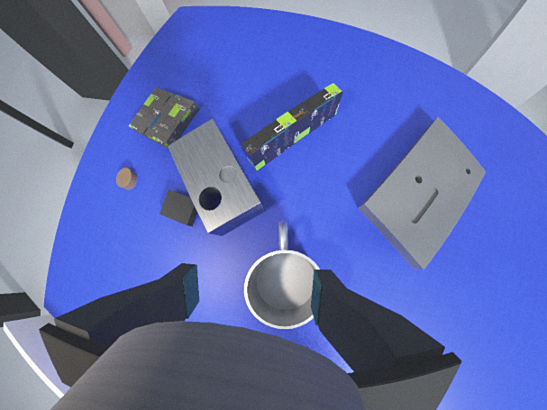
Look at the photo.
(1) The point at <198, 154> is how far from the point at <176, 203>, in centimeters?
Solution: 9 cm
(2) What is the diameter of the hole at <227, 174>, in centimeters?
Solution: 2 cm
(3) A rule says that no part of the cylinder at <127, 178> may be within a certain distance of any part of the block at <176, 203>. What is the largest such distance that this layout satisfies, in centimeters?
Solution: 8 cm
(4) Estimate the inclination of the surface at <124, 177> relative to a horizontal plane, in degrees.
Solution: 1°
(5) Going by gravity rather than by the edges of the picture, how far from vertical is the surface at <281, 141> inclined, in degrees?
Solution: 0°
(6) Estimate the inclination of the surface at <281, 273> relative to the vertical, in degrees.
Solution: 90°
